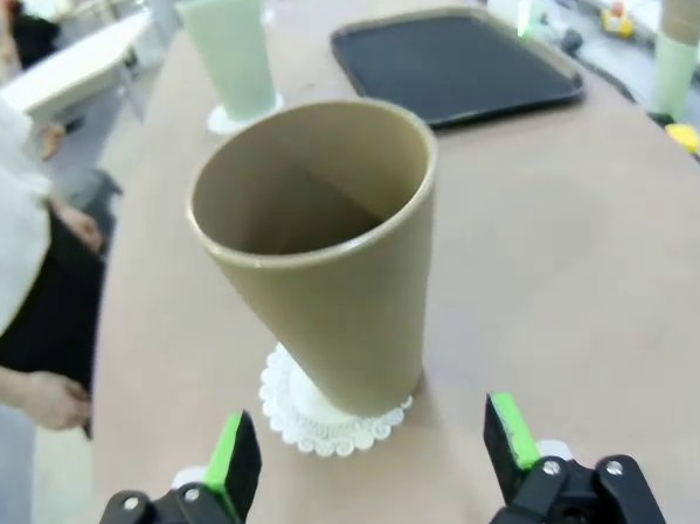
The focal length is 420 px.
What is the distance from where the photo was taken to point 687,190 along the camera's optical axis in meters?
0.305

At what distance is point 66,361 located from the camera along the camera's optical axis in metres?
0.515

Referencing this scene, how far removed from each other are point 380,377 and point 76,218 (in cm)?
73.6

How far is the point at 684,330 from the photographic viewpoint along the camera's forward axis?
22.9cm

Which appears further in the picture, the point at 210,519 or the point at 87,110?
the point at 87,110

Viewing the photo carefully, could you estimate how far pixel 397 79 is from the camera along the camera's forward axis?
0.484 meters

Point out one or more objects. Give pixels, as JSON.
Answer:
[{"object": "tan cup", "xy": [325, 245]}]

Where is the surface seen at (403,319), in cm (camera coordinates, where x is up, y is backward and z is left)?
(-2.1, -15.8, -2.0)

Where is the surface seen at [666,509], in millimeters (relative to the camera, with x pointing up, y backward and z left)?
(-142, -163, -183)

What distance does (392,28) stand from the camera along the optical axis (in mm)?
604

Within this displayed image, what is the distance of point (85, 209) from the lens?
1.289 meters

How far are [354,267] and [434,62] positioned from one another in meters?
0.477

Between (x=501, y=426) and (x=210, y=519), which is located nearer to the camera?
(x=210, y=519)

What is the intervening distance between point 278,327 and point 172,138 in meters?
0.436

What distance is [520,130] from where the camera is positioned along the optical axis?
0.389 meters

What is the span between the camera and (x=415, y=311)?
16.3 centimetres

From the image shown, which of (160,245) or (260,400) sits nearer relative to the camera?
(260,400)

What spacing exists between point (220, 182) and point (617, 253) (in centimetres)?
28.2
